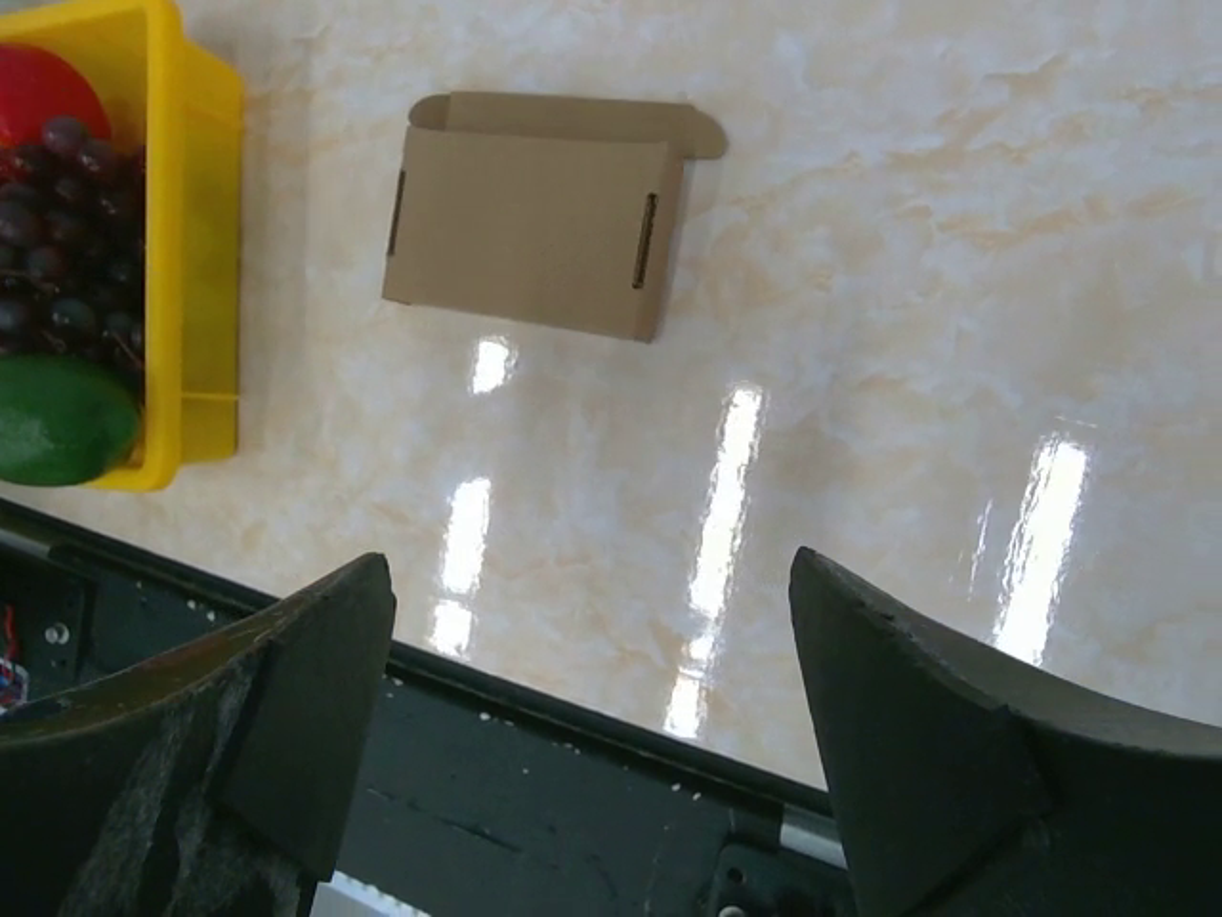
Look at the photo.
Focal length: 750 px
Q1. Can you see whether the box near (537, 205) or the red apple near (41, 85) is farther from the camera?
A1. The red apple is more distant.

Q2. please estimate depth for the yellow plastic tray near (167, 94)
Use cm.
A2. Roughly 36 cm.

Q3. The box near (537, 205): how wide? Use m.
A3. I'd say 0.13 m.

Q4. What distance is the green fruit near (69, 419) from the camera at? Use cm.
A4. 33 cm or so.

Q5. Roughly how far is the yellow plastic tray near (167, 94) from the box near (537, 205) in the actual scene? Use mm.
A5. approx 194 mm

